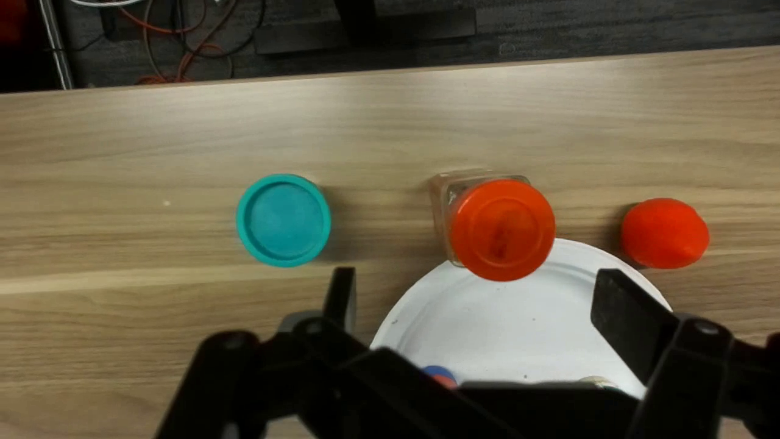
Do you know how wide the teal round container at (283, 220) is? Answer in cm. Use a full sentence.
To grasp the teal round container at (283, 220), the gripper must open about 5.0 centimeters.

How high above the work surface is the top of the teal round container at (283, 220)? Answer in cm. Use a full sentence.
The top of the teal round container at (283, 220) is 5.5 centimeters above the work surface.

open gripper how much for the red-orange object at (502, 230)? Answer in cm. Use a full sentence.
The span of the red-orange object at (502, 230) from edge to edge is 4.3 centimeters.

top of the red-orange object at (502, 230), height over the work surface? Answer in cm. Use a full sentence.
The top of the red-orange object at (502, 230) is 10.8 centimeters above the work surface.

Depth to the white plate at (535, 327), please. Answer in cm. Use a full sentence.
By my estimate, the white plate at (535, 327) is 30.4 centimeters from the camera.

